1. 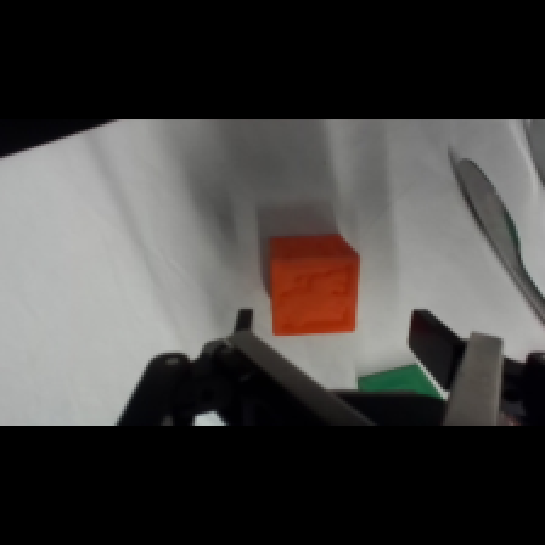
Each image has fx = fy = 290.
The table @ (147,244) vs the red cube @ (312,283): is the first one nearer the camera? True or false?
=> false
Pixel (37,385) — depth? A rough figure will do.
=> approx. 26 cm
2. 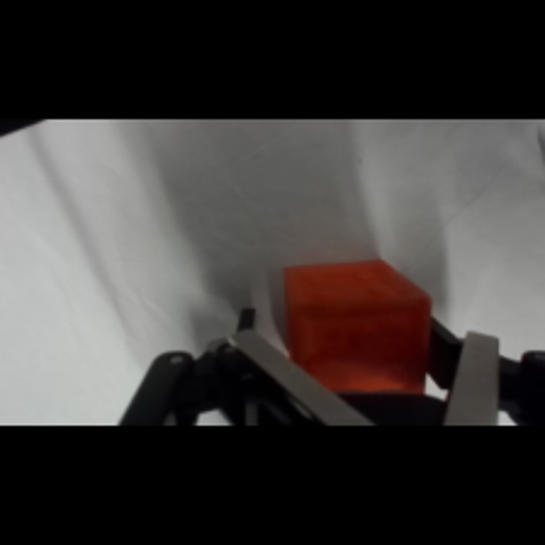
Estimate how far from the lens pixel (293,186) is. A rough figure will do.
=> approx. 15 cm
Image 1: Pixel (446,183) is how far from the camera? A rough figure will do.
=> approx. 22 cm
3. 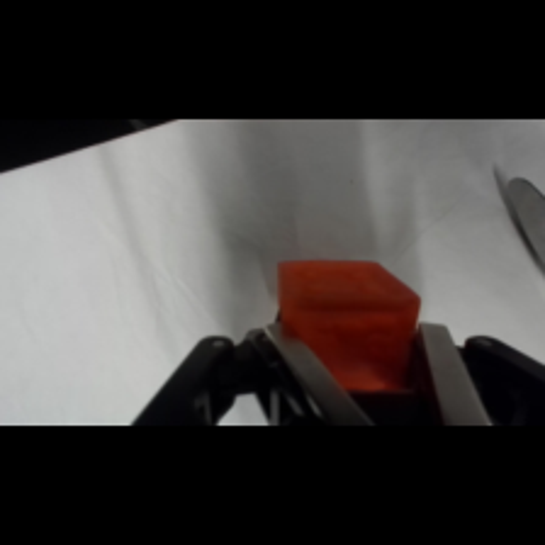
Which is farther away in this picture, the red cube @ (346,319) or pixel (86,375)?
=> pixel (86,375)
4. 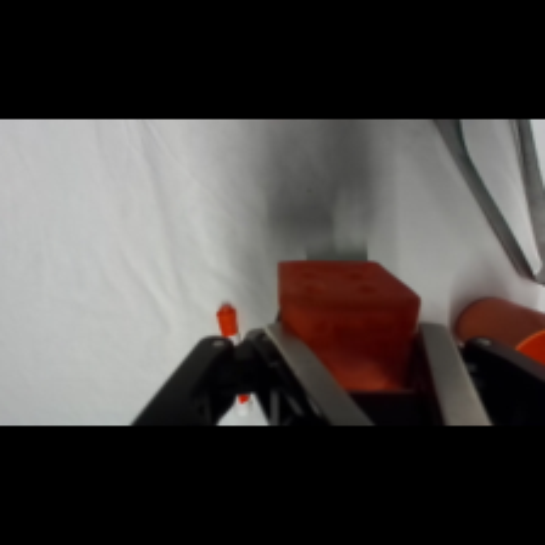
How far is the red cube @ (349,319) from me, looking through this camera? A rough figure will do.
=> approx. 11 cm
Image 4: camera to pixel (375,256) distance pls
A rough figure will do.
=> approx. 28 cm
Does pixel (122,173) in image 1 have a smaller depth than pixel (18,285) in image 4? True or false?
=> true
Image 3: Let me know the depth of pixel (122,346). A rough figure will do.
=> approx. 22 cm
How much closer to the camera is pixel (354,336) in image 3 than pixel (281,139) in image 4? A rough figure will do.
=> 14 cm
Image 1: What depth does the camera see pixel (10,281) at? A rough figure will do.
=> approx. 23 cm
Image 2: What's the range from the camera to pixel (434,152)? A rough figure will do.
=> approx. 15 cm
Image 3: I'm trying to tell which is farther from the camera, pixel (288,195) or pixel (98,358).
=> pixel (98,358)
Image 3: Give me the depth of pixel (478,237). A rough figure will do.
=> approx. 20 cm
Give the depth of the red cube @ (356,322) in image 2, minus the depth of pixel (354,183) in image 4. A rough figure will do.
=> -15 cm
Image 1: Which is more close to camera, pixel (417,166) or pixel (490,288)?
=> pixel (417,166)
